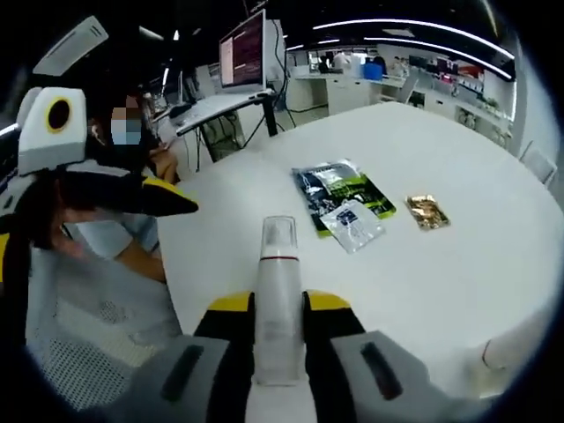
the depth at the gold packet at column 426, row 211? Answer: 209 mm
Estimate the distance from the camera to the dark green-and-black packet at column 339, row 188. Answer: 277 mm
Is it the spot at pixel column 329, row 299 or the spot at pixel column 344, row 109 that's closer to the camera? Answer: The spot at pixel column 329, row 299
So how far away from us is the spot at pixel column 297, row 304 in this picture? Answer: 97 mm
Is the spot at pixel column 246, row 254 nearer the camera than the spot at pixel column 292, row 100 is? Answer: Yes
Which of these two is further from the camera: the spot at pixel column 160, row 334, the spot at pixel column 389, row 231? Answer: The spot at pixel column 389, row 231
